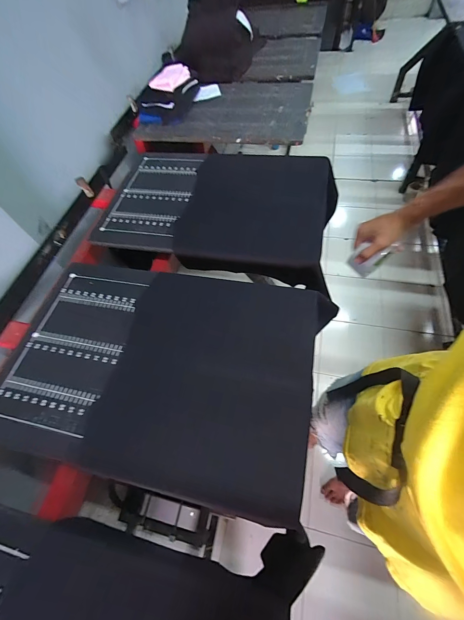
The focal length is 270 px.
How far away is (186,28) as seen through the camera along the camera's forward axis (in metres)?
1.148

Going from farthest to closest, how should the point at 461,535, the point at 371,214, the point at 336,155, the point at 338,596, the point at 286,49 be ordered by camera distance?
the point at 336,155 > the point at 371,214 > the point at 286,49 > the point at 338,596 > the point at 461,535

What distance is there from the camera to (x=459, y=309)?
2.696ft

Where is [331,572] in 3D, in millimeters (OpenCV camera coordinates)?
(342, 898, 925)

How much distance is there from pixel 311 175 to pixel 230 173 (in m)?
0.248

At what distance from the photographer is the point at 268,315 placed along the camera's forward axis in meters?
0.578

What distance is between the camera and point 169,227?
0.704m

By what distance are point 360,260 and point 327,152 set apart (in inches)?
76.86

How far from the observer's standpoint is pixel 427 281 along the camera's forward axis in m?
1.419

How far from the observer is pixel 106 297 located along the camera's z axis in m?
0.608

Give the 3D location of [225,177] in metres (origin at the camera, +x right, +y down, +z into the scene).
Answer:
(-0.022, -0.413, 0.844)

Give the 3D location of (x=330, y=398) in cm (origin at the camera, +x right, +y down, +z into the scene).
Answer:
(22.6, 20.3, 62.0)

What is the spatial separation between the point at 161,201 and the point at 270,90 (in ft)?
2.232

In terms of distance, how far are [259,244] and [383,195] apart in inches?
47.59

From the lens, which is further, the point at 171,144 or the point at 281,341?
the point at 171,144

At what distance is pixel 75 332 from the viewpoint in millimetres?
564

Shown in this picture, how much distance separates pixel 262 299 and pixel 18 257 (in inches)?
23.01

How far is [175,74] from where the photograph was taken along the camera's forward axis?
0.934m

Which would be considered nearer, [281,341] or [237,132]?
[281,341]

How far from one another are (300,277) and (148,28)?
3.870 feet

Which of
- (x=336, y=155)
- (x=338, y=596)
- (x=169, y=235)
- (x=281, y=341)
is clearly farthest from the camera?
(x=336, y=155)

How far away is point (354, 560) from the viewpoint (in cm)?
92.9

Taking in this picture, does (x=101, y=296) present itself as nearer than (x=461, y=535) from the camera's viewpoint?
No
